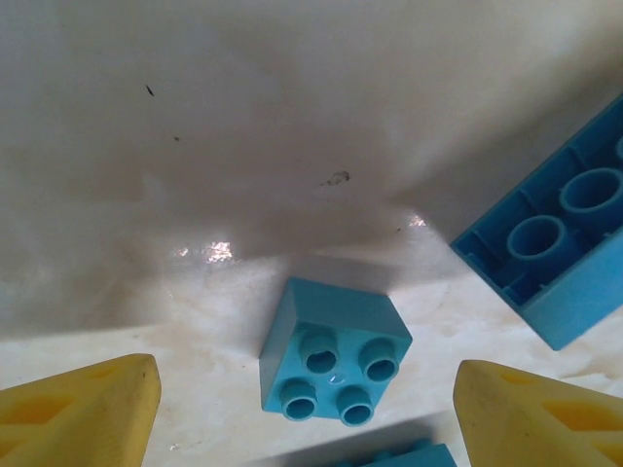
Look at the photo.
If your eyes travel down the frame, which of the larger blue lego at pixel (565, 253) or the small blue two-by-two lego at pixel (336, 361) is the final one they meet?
The small blue two-by-two lego
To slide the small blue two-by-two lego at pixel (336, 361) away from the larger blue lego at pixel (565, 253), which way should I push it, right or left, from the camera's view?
Left
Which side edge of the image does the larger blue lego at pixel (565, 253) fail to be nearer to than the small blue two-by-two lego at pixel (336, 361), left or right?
Left
